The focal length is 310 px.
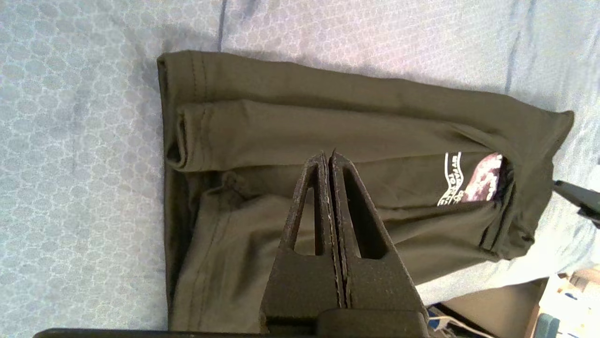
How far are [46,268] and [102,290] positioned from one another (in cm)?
3.2

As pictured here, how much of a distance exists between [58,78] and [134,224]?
0.087 metres

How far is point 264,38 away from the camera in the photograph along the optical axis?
202 millimetres

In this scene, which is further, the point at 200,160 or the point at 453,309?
the point at 453,309

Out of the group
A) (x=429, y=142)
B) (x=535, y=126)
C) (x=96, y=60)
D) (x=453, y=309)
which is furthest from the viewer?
(x=453, y=309)

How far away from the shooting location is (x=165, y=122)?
17.7 cm

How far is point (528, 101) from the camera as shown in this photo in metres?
0.431

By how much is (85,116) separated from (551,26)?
0.557 metres

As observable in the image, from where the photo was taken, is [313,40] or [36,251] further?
[313,40]

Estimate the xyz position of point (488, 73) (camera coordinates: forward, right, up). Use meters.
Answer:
(0.359, 0.223, 0.119)

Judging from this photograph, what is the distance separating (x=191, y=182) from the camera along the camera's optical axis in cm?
19.4

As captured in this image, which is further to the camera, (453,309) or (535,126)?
(453,309)

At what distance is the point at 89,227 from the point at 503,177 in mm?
461

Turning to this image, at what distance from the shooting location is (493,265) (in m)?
0.509

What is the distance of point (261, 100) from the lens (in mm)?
206

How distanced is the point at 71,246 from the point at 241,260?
99 mm

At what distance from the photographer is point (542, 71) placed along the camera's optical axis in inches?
17.07

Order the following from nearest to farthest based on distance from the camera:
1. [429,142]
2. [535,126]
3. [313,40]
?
[313,40], [429,142], [535,126]

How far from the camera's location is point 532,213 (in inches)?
18.85

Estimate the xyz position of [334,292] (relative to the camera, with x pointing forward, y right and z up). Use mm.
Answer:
(72, 8, -27)

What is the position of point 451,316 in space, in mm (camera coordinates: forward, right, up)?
(1218, 605, -561)

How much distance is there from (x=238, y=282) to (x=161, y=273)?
0.052 meters

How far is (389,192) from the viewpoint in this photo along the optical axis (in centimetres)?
29.1
